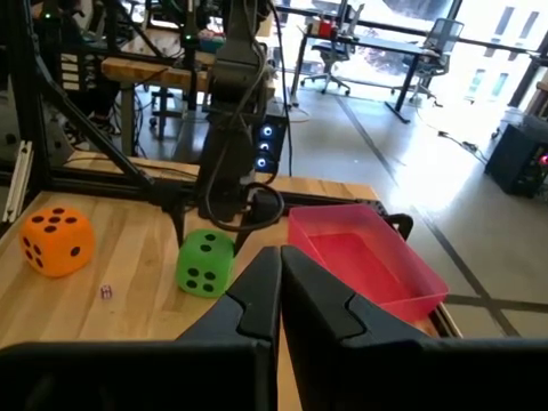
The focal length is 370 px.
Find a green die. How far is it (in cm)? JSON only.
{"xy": [203, 268], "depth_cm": 54.9}
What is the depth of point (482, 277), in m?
2.106
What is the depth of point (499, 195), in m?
3.075
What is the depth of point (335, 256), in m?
0.720
